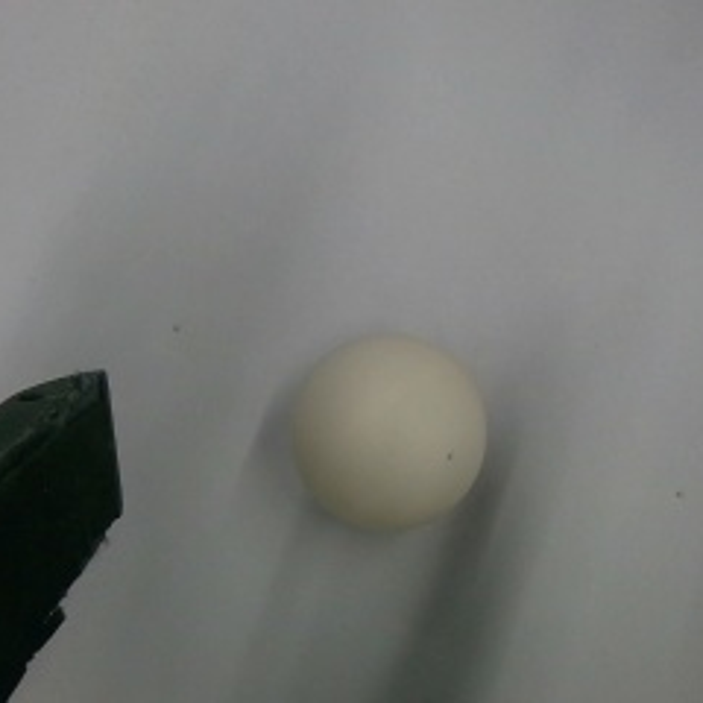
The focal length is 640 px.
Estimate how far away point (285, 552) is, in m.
0.15
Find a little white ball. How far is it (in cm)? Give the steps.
Location: (388, 432)
Endpoints: (291, 433), (487, 433)
Span in pixels = 487 − 291 = 196 px
Real span ≈ 3.7 cm
Distance = focal length × real span ÷ span in pixels = 640 × 3.7 ÷ 196 = 12.1 cm
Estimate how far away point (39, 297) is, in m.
0.16
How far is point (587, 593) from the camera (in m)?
0.14
